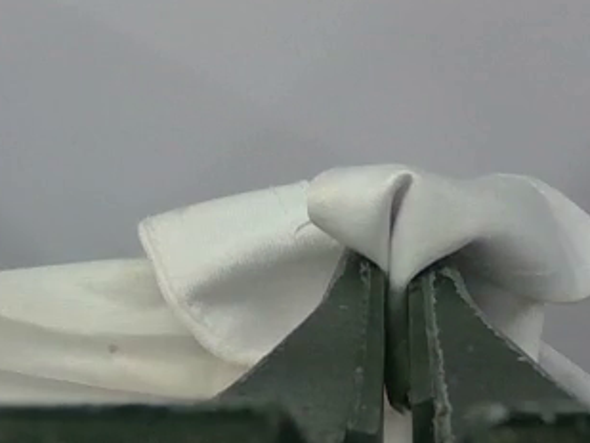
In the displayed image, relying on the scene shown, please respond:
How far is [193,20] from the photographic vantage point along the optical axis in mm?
663

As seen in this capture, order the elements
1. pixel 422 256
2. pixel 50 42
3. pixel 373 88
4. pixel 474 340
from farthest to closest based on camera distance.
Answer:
pixel 50 42 > pixel 373 88 > pixel 422 256 > pixel 474 340

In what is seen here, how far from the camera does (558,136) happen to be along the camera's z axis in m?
0.60

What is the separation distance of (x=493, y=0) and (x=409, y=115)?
0.357ft

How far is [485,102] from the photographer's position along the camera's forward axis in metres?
0.61

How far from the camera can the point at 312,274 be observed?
6.13 inches

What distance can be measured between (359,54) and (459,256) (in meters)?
0.52

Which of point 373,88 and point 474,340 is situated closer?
point 474,340

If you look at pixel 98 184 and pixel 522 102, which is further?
pixel 98 184

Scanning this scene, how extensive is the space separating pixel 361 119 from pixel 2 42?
1.036 ft

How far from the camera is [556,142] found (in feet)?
1.97

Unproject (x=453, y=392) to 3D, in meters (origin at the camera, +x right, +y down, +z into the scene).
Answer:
(0.015, 0.016, 0.080)

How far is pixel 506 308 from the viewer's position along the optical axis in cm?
14.0

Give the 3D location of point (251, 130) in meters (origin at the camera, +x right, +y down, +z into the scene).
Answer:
(-0.033, -0.074, 0.678)

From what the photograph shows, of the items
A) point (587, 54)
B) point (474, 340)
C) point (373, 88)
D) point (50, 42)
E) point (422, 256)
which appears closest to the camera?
point (474, 340)

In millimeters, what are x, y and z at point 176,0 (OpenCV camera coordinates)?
(-92, -176, 663)

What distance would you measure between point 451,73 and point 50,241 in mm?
393

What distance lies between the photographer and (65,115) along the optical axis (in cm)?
72.9

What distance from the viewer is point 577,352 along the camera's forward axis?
64.9 centimetres

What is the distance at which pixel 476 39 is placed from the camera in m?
0.59

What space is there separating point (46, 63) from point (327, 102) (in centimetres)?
24.5

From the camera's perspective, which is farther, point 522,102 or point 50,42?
point 50,42

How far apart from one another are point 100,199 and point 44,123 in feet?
0.26
